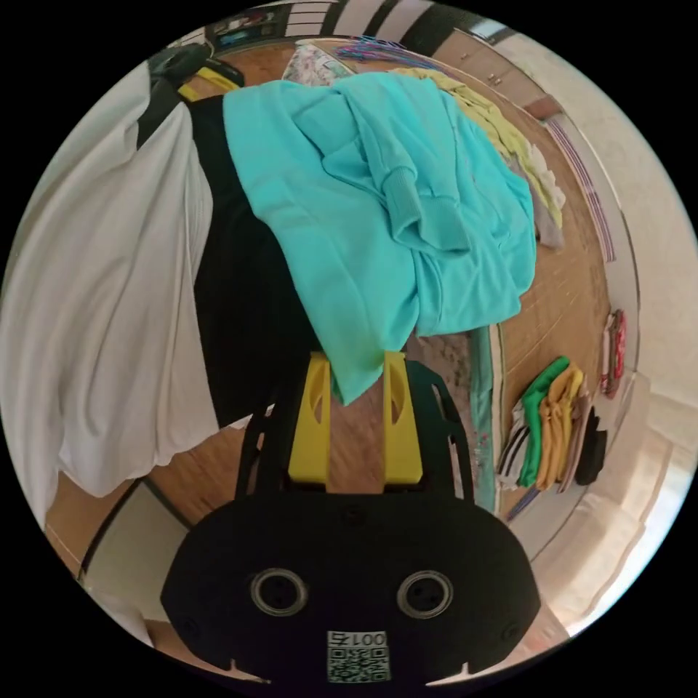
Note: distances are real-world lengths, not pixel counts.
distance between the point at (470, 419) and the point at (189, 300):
24 inches
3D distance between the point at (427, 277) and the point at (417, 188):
5 inches
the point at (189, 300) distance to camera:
4 inches
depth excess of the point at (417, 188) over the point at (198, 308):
3 inches
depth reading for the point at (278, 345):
6 inches
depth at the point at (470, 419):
19 inches
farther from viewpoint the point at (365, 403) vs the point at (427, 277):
the point at (365, 403)
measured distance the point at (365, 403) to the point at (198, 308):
35 inches
